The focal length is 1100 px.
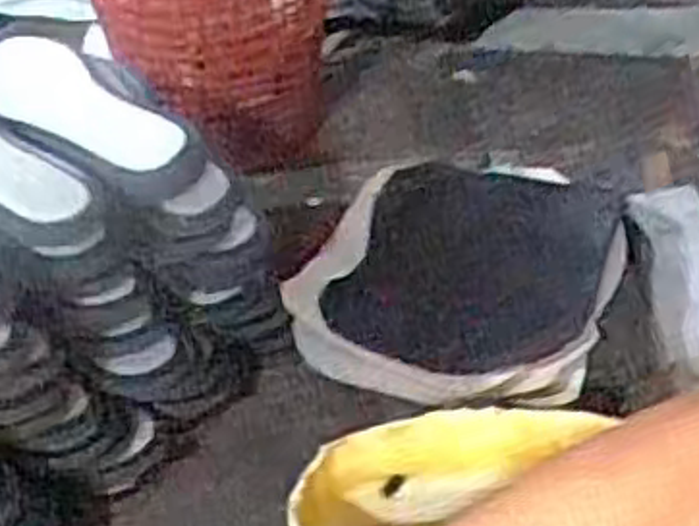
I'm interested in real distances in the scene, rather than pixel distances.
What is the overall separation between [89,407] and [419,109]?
20.73 inches

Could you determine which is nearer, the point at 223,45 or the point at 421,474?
the point at 421,474

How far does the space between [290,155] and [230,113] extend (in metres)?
0.088

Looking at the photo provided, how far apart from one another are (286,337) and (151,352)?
4.79 inches

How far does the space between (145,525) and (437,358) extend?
25.1cm

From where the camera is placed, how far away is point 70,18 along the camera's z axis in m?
1.372

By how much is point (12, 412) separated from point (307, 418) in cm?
24.7

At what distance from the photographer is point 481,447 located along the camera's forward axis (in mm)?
610

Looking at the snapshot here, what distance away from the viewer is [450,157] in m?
1.033

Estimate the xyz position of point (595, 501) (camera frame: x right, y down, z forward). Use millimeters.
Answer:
(82, 80, 369)

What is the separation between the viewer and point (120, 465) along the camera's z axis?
0.704 metres

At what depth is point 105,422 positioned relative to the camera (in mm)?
691

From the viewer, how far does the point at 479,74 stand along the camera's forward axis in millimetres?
1127

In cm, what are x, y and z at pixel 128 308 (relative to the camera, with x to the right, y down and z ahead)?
(-14.1, 2.9, 68.9)

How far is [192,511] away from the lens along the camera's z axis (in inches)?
28.27

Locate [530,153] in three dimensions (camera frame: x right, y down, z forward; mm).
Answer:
(163, -99, 1022)

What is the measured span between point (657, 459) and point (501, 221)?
0.576 m

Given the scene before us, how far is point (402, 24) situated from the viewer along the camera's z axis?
1.204 meters

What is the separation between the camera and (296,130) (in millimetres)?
1059
